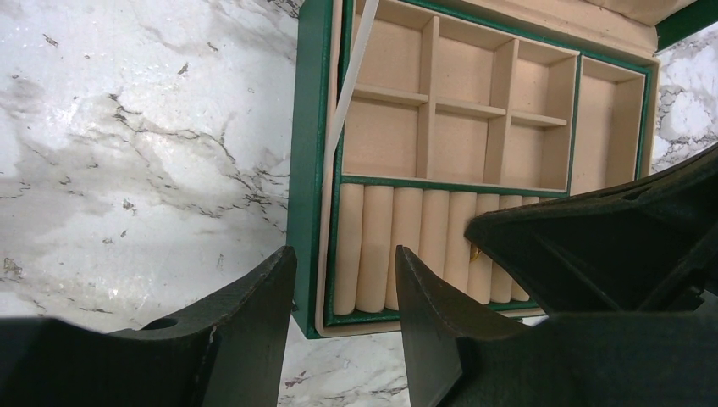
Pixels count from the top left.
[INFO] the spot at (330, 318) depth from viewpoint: 16.9 centimetres
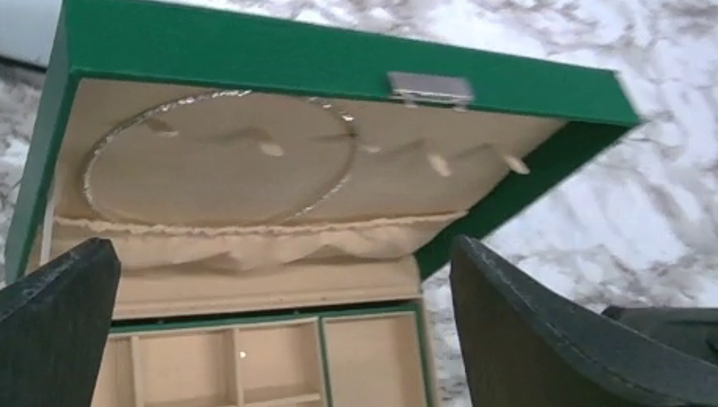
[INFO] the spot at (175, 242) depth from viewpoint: 29.6 centimetres
